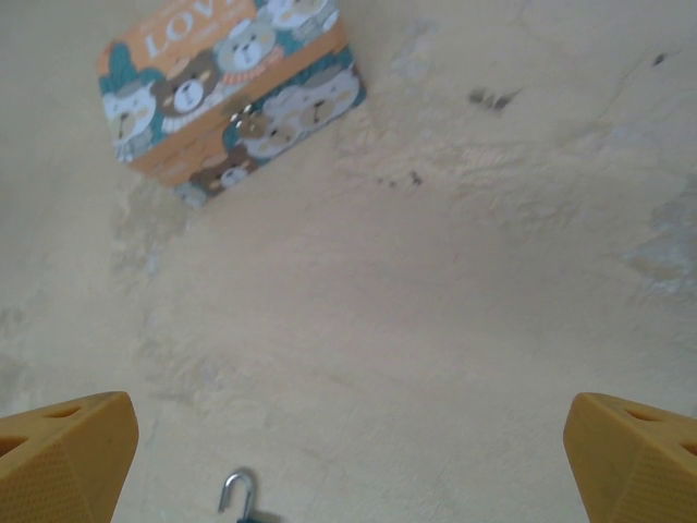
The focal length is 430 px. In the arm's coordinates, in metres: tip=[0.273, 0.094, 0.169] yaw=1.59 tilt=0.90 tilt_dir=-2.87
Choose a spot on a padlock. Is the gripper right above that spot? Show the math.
Padlock: at (235, 493)
Where the gripper would land: (438, 426)
Offset right in the image: about -0.124 m
Offset up in the image: about -0.038 m
Image right, in the arm's axes = (cos(yaw), sin(yaw)) = (cos(1.59), sin(1.59)) = (-0.019, 1.000)
Image up, in the arm's axes = (-sin(yaw), cos(yaw)) = (-1.000, -0.019)
Move = offset right * image right + offset up * image up = -0.124 * (-0.019, 1.000) + (-0.038) * (-1.000, -0.019) = (0.040, -0.123) m
Target = tip + move = (0.273, 0.094) + (0.040, -0.123) = (0.313, -0.029) m
Distance to move = sqrt(0.040^2 + (-0.123)^2) = 0.129 m
Lined up (within 0.02 m)? 0.129 >= 0.02, so no
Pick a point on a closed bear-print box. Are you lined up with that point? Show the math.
Closed bear-print box: at (229, 98)
Where the gripper would land: (438, 426)
Offset right in the image: about -0.107 m
Offset up in the image: about 0.192 m
Image right, in the arm's axes = (cos(yaw), sin(yaw)) = (cos(1.59), sin(1.59)) = (-0.019, 1.000)
Image up, in the arm's axes = (-sin(yaw), cos(yaw)) = (-1.000, -0.019)
Move = offset right * image right + offset up * image up = -0.107 * (-0.019, 1.000) + 0.192 * (-1.000, -0.019) = (-0.190, -0.111) m
Target = tip + move = (0.273, 0.094) + (-0.190, -0.111) = (0.083, -0.017) m
Distance to move = sqrt((-0.190)^2 + (-0.111)^2) = 0.220 m
Lined up (within 0.02 m)? 0.220 >= 0.02, so no
